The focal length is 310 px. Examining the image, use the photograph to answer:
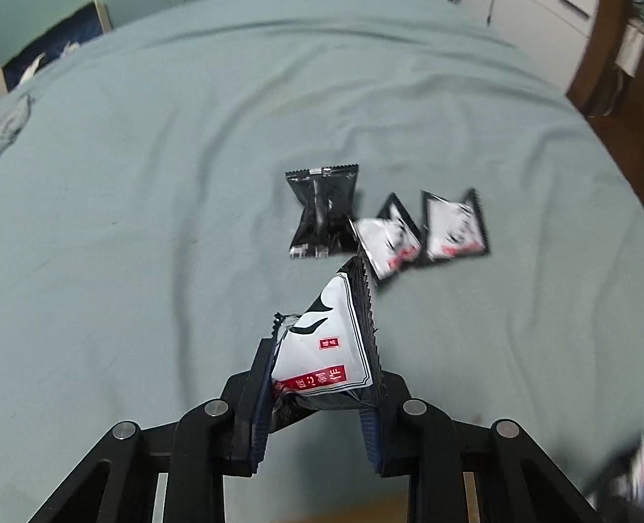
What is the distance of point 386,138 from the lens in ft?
0.977

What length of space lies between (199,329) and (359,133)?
23.7cm

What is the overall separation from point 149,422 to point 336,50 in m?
0.489

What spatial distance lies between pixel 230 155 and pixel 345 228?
143 millimetres

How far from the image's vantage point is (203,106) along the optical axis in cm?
32.0

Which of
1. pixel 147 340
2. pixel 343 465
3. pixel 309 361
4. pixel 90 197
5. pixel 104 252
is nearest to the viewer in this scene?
pixel 309 361

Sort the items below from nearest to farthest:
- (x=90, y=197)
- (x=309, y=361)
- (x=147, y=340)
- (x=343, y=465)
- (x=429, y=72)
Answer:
1. (x=309, y=361)
2. (x=343, y=465)
3. (x=147, y=340)
4. (x=90, y=197)
5. (x=429, y=72)

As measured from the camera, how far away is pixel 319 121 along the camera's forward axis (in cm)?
30.6

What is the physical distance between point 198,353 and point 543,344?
10.85 inches

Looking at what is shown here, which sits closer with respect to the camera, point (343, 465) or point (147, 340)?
point (343, 465)

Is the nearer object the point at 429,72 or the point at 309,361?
the point at 309,361

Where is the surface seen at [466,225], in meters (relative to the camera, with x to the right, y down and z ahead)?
(0.113, -0.029, 0.227)

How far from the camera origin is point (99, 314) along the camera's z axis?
21.1 centimetres

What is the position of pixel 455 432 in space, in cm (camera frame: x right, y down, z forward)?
(3.3, 4.2, 6.4)

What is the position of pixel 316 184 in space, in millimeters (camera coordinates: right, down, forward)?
(-4, -59, 236)

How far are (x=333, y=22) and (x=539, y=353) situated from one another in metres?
0.555

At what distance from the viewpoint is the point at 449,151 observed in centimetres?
29.3

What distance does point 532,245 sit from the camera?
0.816 ft

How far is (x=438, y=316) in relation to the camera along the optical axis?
222 millimetres

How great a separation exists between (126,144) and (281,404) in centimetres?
34.8

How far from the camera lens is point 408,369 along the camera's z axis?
205 mm

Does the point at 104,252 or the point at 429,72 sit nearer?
the point at 104,252

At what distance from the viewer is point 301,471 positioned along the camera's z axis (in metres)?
0.174
